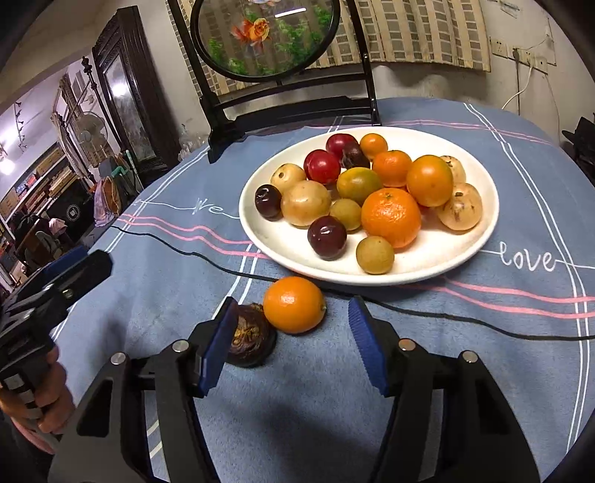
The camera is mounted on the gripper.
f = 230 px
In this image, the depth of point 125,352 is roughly 15.9 cm.
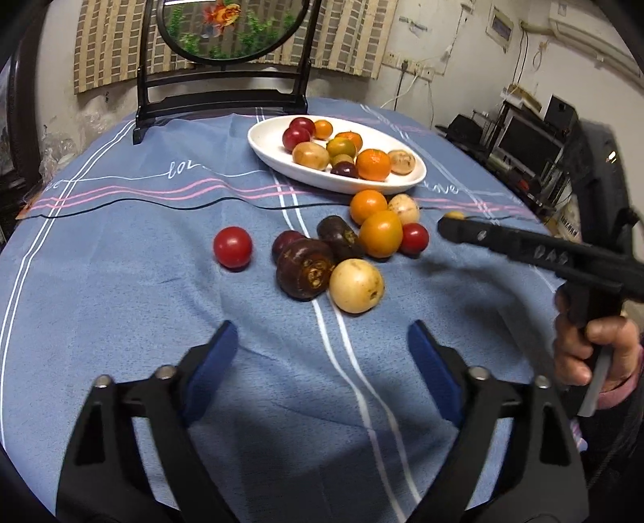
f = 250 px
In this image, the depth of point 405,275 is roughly 20.9 cm.
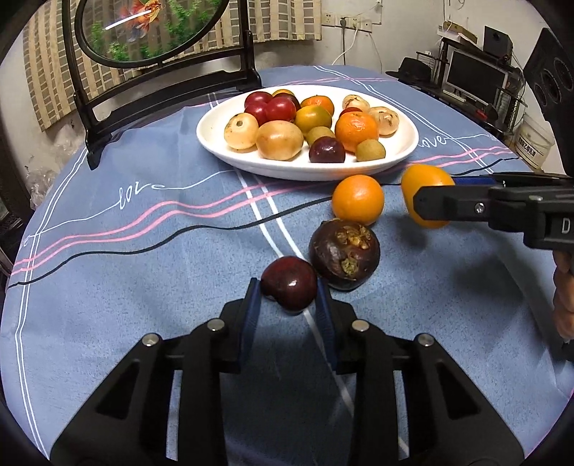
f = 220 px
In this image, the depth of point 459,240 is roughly 14.3 cm.
